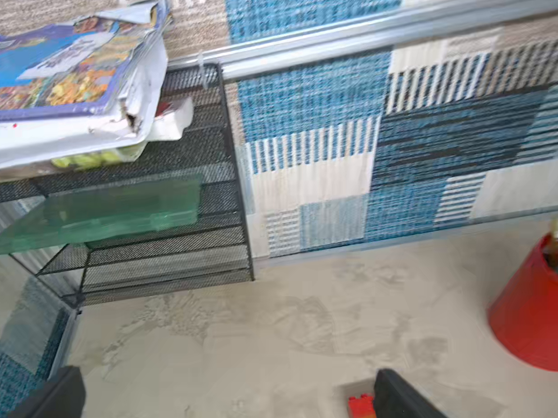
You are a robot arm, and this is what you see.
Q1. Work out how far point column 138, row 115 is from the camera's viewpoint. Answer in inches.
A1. Point column 138, row 115 sits about 9.1 inches away.

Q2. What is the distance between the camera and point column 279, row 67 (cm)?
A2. It's 41.1 centimeters away.

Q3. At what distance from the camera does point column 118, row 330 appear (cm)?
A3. It's 52.6 centimeters away.

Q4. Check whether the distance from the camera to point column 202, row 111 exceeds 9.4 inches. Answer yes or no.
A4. Yes

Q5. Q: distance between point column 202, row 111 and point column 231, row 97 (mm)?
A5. Somewhere around 50 millimeters.

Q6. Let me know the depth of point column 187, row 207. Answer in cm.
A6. 39.9 centimeters from the camera.

